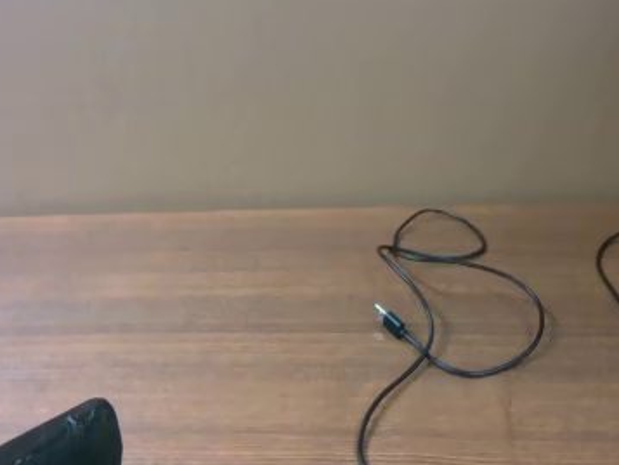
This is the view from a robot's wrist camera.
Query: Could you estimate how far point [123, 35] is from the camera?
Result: 60.5 centimeters
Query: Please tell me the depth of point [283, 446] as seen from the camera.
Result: 33.7 centimeters
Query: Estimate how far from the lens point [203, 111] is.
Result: 62.8 centimeters
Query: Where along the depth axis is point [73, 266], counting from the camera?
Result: 57.6 centimeters
